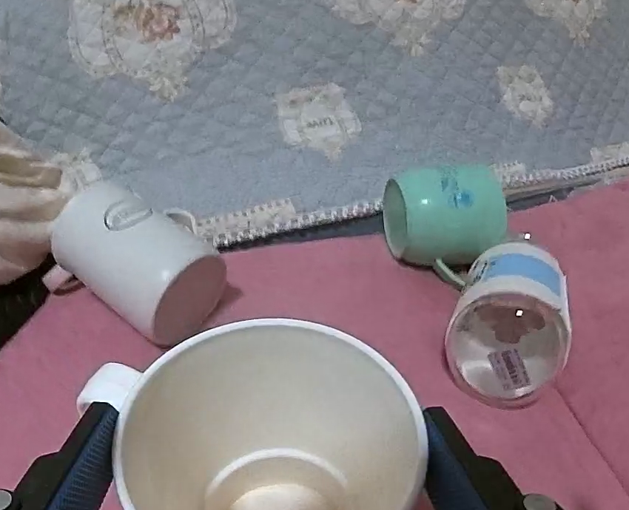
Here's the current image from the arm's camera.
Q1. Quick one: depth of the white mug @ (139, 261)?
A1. It's 26.8 centimeters away.

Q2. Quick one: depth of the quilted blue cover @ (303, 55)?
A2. It's 48.0 centimeters away.

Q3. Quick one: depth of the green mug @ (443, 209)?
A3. It's 35.5 centimeters away.

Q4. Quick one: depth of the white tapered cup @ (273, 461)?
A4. It's 15.2 centimeters away.

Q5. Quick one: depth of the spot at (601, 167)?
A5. It's 54.4 centimeters away.

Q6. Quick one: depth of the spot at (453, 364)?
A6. It's 26.9 centimeters away.

